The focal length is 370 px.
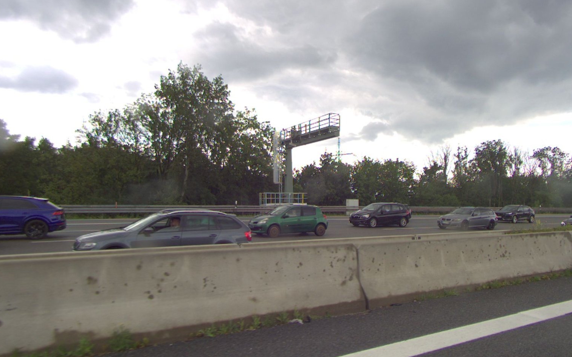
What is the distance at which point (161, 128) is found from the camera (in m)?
47.5

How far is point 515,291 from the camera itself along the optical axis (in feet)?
22.0

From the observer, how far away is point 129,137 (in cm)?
5455

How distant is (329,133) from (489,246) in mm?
24392

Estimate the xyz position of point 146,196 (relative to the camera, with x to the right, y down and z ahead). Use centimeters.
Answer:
(-2030, 248, 5378)

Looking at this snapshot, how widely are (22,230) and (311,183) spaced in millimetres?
65938

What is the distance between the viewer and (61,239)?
13.7 metres

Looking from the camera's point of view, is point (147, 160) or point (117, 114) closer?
point (117, 114)

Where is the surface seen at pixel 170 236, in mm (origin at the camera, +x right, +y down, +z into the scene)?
(-2924, 1407, 9332)

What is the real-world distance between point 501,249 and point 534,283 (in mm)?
757

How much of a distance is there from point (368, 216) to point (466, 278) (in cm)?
1801

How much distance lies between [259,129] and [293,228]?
48740 mm

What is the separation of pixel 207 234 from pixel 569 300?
24.9 ft

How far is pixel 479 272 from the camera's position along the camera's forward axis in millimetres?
6364

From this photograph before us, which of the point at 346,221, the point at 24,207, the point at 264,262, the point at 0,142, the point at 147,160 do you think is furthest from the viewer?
the point at 0,142

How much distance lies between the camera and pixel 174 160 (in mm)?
49317

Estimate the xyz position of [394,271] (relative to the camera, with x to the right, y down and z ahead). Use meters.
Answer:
(1.62, 1.34, 5.51)

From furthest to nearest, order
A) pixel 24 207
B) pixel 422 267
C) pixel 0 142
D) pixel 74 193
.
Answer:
pixel 0 142
pixel 74 193
pixel 24 207
pixel 422 267

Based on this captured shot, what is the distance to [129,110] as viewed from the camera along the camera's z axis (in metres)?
54.3

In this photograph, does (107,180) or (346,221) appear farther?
(107,180)

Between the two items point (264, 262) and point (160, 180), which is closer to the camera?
point (264, 262)

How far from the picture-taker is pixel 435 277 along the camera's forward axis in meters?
5.84

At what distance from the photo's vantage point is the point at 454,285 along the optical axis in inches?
234
